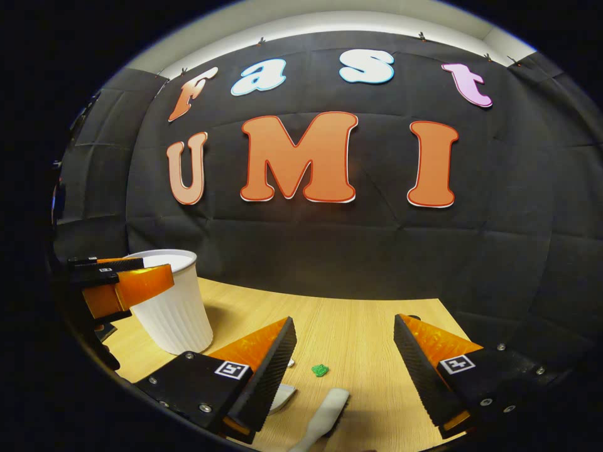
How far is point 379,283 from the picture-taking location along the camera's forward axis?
1.799 ft

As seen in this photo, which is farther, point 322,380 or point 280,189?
point 280,189

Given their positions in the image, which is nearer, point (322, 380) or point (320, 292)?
point (322, 380)

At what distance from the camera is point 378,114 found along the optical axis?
0.458 meters

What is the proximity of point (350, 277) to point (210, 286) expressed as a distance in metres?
0.510

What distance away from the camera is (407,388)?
0.204 meters

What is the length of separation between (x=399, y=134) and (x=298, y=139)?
0.271 meters

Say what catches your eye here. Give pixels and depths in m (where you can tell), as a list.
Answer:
- bin (176,314): 0.291 m
- green scrap (320,370): 0.285 m
- dustpan (281,397)
- small broom (326,414)

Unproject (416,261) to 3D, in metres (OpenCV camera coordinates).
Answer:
(0.319, 0.107, 0.503)

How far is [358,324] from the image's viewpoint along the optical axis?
448mm

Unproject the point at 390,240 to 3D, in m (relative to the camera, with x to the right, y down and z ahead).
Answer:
(0.236, 0.039, 0.514)

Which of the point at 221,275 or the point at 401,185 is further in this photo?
the point at 221,275

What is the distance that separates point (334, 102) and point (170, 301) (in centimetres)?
65.5

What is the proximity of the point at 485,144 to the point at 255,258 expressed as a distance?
0.818 metres

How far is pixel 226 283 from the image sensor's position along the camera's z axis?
722 mm

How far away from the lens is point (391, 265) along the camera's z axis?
1.730 feet

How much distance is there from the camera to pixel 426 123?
41.9 centimetres

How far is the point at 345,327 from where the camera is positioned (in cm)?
44.1
